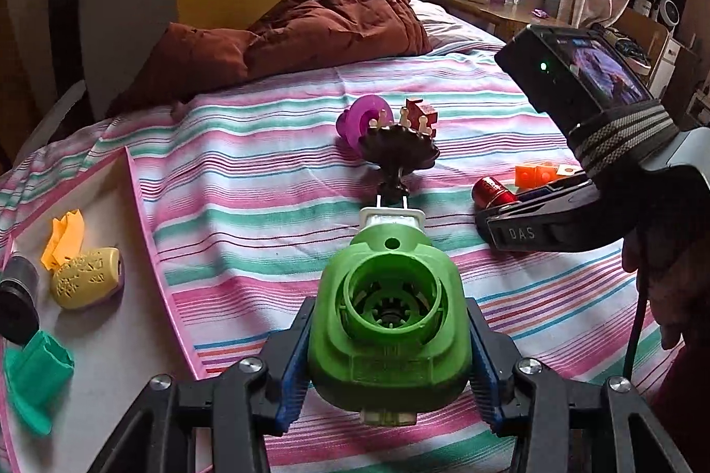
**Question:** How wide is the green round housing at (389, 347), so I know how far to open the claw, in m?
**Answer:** around 0.047 m

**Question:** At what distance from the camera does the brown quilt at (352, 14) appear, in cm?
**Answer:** around 45.2 cm

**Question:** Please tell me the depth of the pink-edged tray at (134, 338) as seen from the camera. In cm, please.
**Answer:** around 14.4 cm

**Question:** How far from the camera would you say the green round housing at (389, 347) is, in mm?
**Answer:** around 81 mm

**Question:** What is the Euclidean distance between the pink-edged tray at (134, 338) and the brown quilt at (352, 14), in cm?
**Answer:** around 53.3 cm

